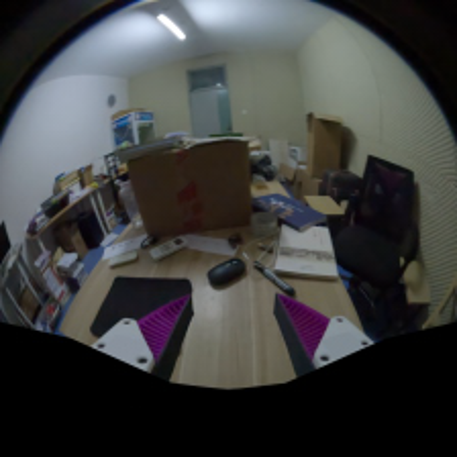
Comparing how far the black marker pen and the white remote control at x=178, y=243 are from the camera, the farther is the white remote control.
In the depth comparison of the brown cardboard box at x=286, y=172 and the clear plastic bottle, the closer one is the clear plastic bottle.
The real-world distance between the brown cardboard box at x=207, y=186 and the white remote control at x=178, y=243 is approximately 215 mm.
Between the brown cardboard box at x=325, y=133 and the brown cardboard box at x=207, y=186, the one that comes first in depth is the brown cardboard box at x=207, y=186.
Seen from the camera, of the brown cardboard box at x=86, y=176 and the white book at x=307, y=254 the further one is the brown cardboard box.
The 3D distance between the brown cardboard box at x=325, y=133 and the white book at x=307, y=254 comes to 1834 mm.
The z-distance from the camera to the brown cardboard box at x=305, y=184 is 2241 mm.
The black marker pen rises 16 mm from the work surface.
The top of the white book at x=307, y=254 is 20 mm above the work surface.
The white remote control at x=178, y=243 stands 18 mm high.
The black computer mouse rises 32 mm from the work surface.
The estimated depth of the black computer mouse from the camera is 437 mm.
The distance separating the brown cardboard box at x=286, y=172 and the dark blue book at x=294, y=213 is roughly 2564 mm.
